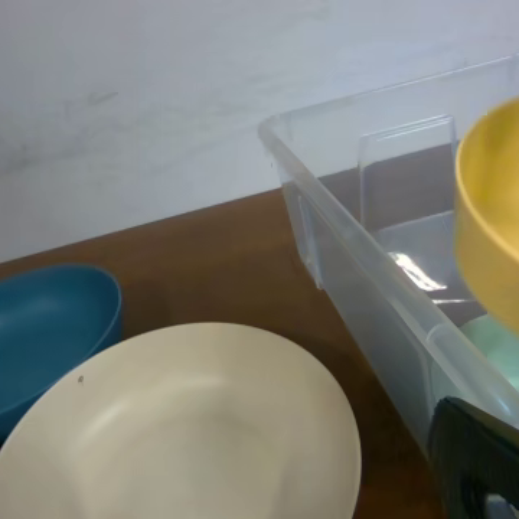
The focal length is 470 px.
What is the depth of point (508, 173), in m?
0.217
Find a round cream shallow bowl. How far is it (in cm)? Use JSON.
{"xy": [196, 427], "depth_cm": 31.3}
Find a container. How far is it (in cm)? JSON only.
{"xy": [362, 149], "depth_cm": 43.7}
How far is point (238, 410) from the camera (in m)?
0.312
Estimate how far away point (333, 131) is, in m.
0.423
